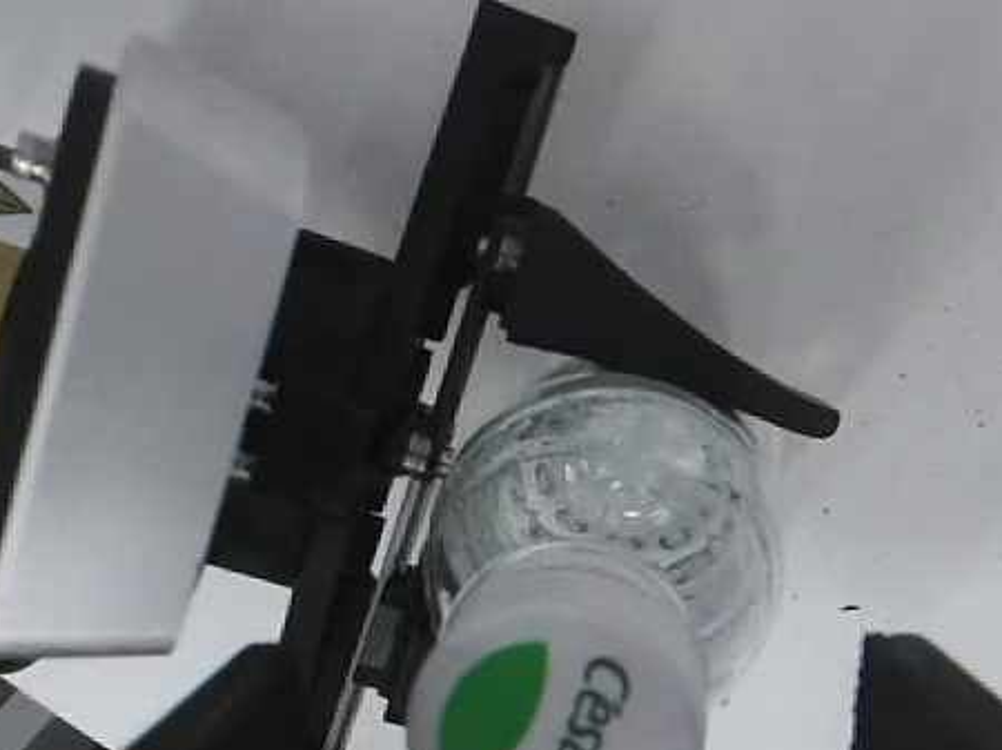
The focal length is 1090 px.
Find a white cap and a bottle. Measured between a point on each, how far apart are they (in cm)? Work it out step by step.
White cap: pixel (560, 691), depth ≈ 10.8 cm
Bottle: pixel (600, 557), depth ≈ 12.1 cm
Gap across the image ≈ 1.3 cm
Depth gap = 12.1 - 10.8 = 1.3 cm
Straight-line distance = sqrt(gap across the image^2 + depth gap^2) = sqrt(1.3^2 + 1.3^2) = 1.8 cm
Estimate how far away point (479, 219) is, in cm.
19.6
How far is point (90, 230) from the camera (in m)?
0.116
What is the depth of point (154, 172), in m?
0.117
